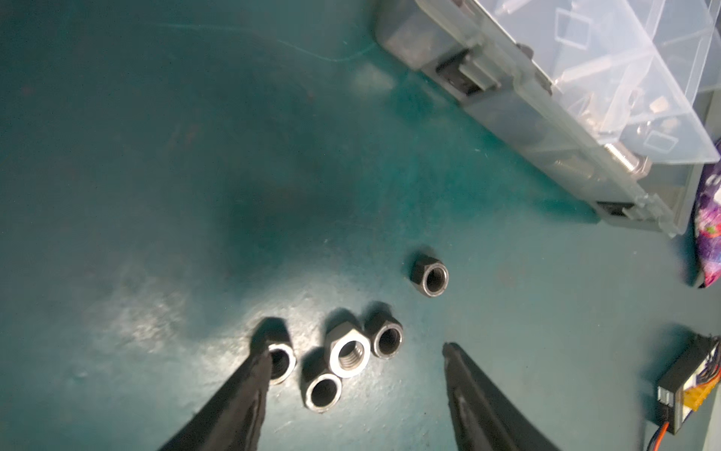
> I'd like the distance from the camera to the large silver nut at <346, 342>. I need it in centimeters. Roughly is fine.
14 centimeters
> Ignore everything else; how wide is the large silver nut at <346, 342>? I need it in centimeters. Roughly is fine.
3 centimeters
